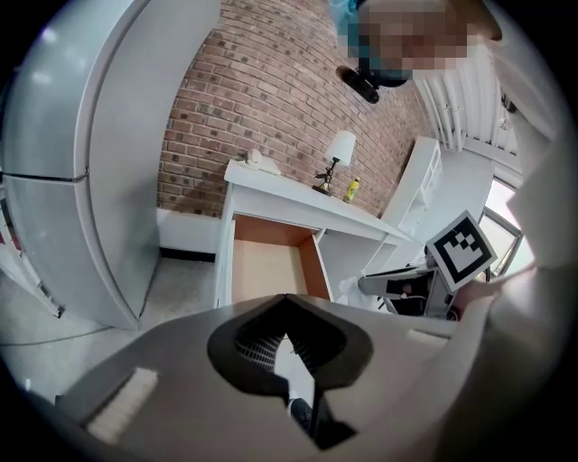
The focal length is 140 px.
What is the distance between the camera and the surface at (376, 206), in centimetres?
149.2 cm
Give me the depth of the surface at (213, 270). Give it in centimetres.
89.0 cm
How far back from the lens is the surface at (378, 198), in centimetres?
145.0 cm
